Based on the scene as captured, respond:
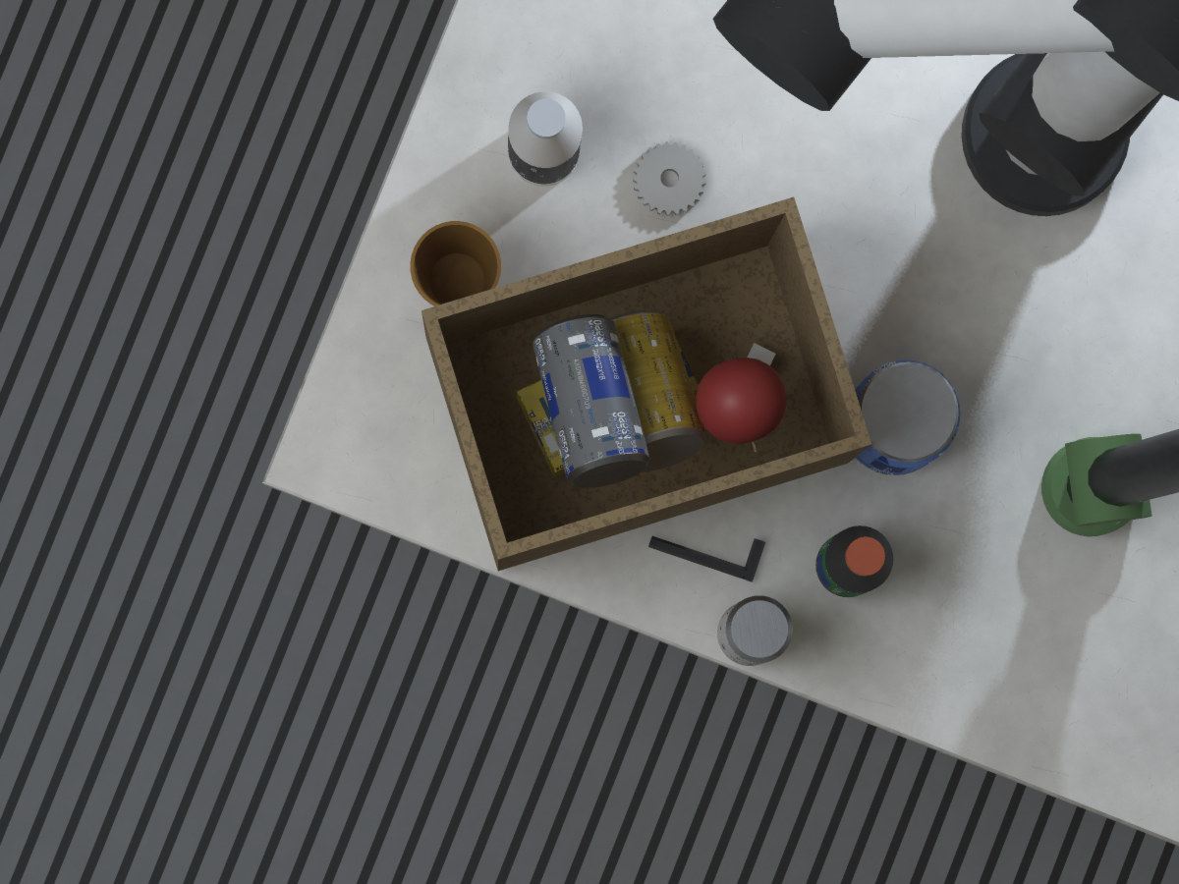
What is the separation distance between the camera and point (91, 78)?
13.589 ft

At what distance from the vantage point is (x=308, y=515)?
411.6cm

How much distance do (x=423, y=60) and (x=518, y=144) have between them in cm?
84.4

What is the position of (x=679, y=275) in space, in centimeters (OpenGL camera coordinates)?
(7.4, 13.7, -345.5)

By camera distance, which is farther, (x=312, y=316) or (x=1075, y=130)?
(x=312, y=316)

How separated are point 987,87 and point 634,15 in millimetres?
297

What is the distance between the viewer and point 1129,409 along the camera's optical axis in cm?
345.8

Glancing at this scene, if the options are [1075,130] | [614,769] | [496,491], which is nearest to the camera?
[1075,130]

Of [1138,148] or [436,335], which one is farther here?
[1138,148]

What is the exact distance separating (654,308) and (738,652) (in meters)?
0.32

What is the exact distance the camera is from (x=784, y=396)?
328.7 centimetres

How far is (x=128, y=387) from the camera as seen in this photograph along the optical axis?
4.12 m

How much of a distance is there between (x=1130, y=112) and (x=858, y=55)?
0.28 meters

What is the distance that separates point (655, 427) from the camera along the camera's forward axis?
327.7 cm

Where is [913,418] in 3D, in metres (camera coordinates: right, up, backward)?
(0.256, 0.018, -3.328)

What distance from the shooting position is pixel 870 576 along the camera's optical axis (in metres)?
3.30

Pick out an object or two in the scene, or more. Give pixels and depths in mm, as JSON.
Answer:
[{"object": "hex key", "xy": [711, 560], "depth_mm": 3433}]

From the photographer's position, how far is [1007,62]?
3.44m
